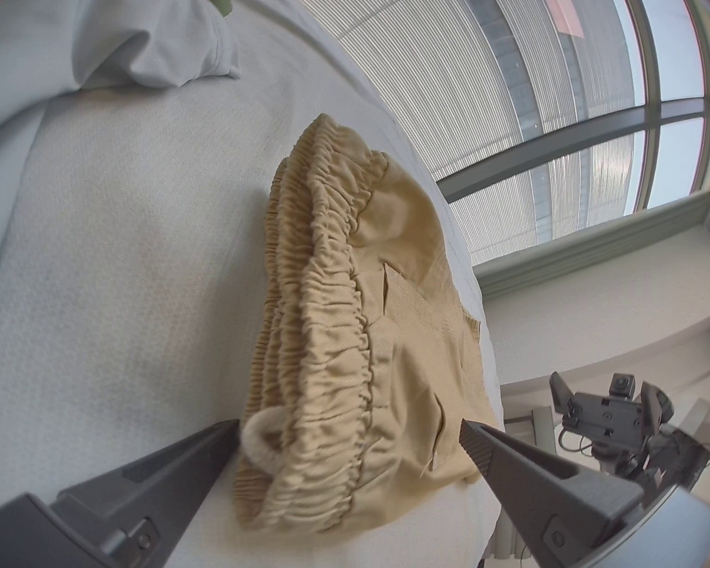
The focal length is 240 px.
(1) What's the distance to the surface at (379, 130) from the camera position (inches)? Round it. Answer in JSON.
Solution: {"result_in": 15}
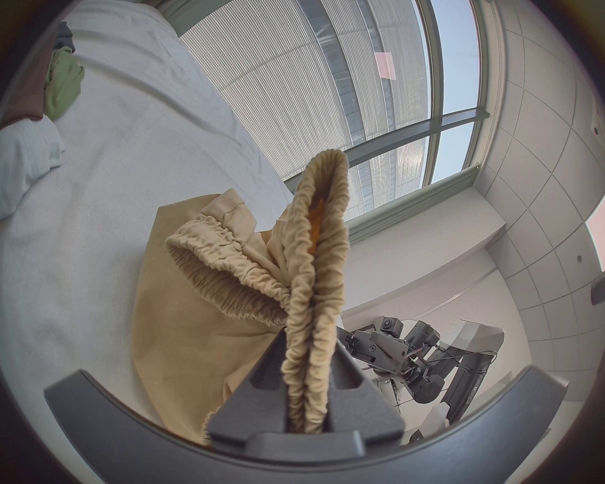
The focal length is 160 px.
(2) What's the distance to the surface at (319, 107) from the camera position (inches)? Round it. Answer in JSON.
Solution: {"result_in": 37}
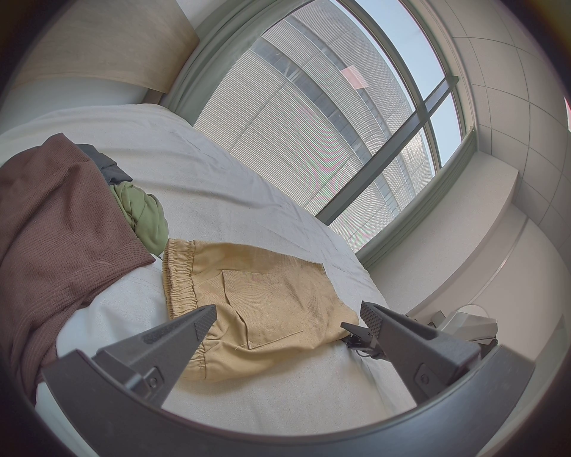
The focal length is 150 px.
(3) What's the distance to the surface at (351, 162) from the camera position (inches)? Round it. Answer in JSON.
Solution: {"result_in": 50}
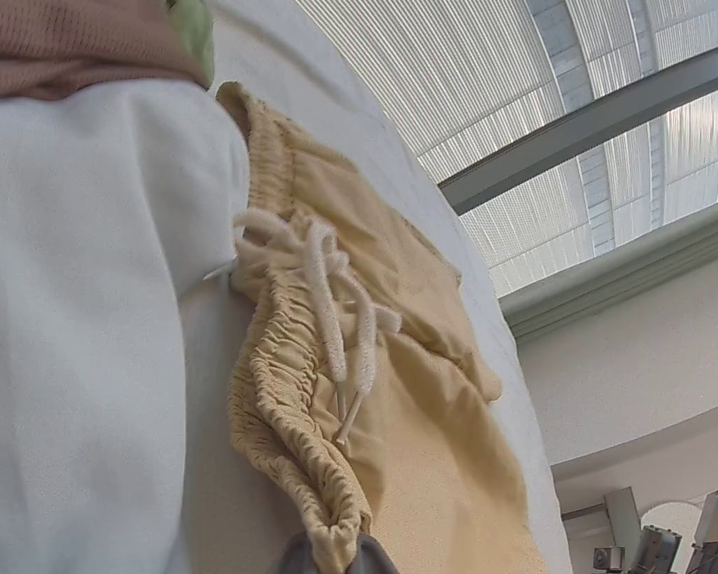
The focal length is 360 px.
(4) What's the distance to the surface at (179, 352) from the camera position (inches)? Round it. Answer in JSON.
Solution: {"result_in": 4}
